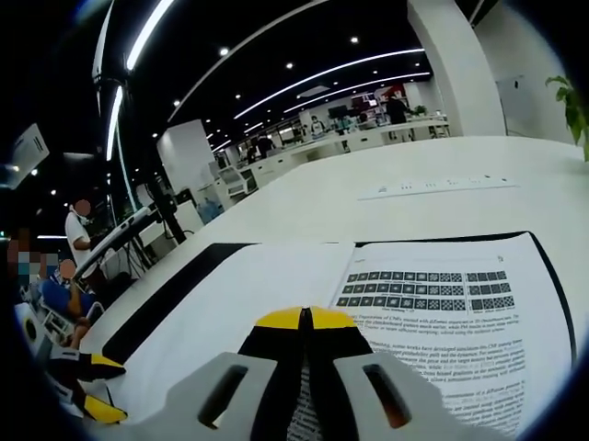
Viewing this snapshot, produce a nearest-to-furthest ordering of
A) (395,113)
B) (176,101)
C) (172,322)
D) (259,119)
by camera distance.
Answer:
(172,322), (176,101), (395,113), (259,119)

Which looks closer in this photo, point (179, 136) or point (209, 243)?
point (209, 243)

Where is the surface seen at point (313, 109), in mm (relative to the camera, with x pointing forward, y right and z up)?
(5430, 364, 3699)

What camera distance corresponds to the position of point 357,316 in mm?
109

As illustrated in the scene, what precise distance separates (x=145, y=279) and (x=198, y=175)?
14.676 feet

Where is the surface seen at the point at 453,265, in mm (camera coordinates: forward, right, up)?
(108, 110, -30)

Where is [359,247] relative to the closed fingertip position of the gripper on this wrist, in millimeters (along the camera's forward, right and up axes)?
(62, 53, 39)

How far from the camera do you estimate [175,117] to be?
332.6 cm

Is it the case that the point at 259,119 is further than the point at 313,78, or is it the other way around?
the point at 259,119

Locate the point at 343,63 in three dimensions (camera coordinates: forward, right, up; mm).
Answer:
(3409, 1008, 3908)

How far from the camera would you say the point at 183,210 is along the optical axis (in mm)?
1715

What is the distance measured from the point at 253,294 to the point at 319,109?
6.488 metres

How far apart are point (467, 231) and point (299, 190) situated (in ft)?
1.300

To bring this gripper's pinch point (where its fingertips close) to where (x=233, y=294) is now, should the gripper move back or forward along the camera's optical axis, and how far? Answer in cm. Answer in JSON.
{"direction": "forward", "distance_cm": 5.6}

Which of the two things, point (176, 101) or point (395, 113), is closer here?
point (176, 101)

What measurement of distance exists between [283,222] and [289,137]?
582.1cm

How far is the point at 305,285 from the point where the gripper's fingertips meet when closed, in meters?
0.033

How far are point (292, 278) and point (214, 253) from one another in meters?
0.196

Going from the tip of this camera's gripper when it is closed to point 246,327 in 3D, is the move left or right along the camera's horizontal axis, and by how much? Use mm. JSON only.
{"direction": "left", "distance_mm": 48}

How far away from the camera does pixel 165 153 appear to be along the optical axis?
367.6 cm

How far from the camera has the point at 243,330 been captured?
0.131 metres

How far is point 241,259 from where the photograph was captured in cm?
24.9

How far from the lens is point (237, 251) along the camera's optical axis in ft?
0.913

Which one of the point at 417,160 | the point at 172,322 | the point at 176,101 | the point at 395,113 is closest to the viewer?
the point at 172,322

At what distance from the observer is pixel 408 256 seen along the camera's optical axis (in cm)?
13.7

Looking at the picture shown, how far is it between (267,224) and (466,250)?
0.984 feet

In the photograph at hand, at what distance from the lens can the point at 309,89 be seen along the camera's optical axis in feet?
16.190
